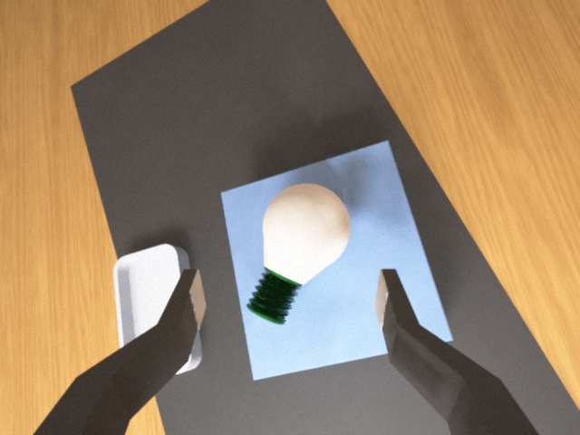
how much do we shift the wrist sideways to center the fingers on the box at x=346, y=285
35 mm to the right
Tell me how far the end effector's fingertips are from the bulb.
approx. 37 mm
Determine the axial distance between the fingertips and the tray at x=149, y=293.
approx. 112 mm
